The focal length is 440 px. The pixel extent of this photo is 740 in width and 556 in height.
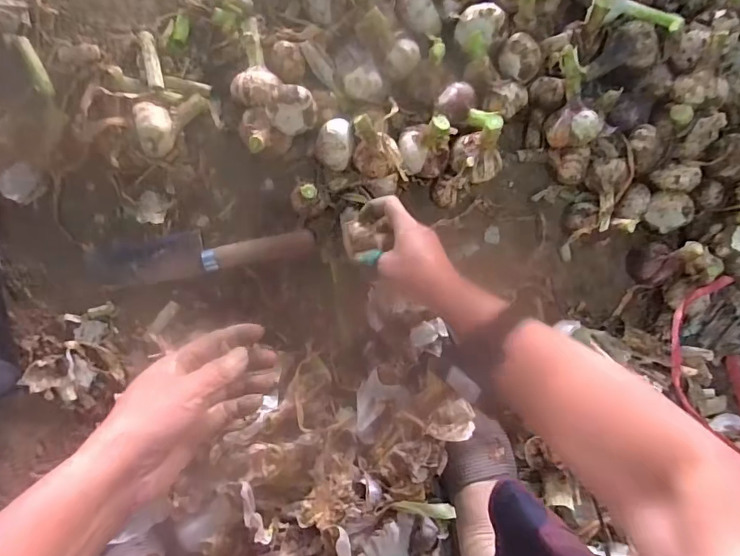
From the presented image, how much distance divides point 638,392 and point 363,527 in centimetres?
31.2

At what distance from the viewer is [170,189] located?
19.56 inches

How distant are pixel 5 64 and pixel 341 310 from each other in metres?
0.423

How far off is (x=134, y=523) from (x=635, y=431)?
46.1cm

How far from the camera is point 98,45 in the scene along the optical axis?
0.457m

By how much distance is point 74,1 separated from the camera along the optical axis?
0.460 meters

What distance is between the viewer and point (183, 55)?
0.480 metres

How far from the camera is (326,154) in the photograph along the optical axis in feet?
1.582

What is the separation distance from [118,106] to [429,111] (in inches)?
13.29

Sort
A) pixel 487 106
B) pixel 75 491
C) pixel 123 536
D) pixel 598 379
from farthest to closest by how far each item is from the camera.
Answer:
1. pixel 487 106
2. pixel 123 536
3. pixel 598 379
4. pixel 75 491

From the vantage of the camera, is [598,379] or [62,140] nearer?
[598,379]

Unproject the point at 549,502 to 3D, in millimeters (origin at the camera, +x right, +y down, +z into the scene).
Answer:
(206, 257, 506)

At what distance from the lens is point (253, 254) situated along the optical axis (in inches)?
19.34

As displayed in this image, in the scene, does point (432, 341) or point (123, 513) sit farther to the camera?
point (432, 341)

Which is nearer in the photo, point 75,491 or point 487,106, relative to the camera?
point 75,491

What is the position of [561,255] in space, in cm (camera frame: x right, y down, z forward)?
(24.0, -2.8, 55.3)

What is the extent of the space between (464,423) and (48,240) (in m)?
0.493

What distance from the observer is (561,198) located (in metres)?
0.552

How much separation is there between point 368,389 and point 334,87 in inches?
13.79

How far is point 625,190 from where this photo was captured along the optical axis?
0.519 meters

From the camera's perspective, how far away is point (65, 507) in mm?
236

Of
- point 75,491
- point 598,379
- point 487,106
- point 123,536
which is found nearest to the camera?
point 75,491

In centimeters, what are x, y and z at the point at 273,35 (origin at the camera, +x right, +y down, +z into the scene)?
(-10.8, -27.0, 49.3)
